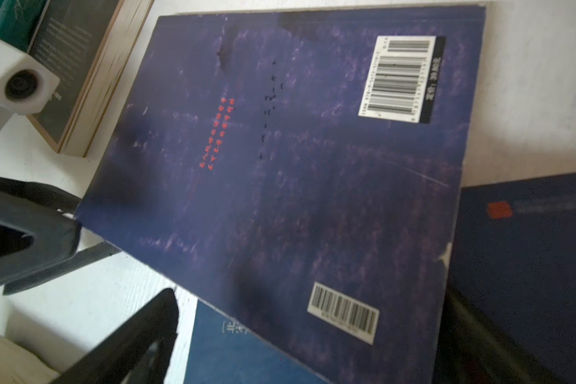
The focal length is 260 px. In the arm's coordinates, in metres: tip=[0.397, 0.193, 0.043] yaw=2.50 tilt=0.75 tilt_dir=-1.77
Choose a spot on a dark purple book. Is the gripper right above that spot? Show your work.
Dark purple book: at (285, 171)
Where the gripper would land: (312, 296)
Offset right in the image ≈ -0.013 m
Offset up in the image ≈ 0.049 m
Image right, in the arm's axes = (cos(yaw), sin(yaw)) = (cos(2.50), sin(2.50)) = (-0.801, 0.598)
Image up, in the arm's axes = (-sin(yaw), cos(yaw)) = (-0.598, -0.801)
Move = offset right * image right + offset up * image up = -0.013 * (-0.801, 0.598) + 0.049 * (-0.598, -0.801) = (-0.019, -0.047) m
Target = tip + move = (0.397, 0.193) + (-0.019, -0.047) = (0.378, 0.146) m
Length of the move = sqrt((-0.019)^2 + (-0.047)^2) = 0.051 m
Lined up (within 0.02 m)? 0.051 >= 0.02, so no
